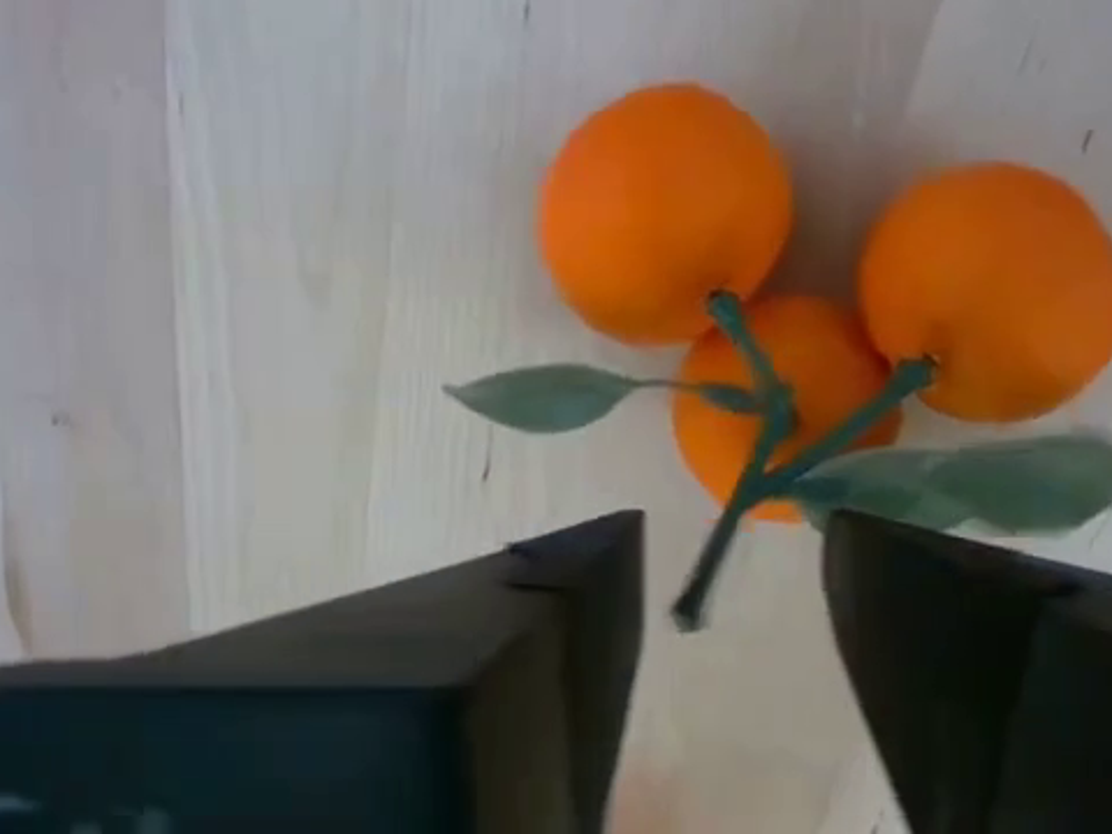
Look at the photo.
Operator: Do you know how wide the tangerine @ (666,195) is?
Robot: 4.1 centimetres
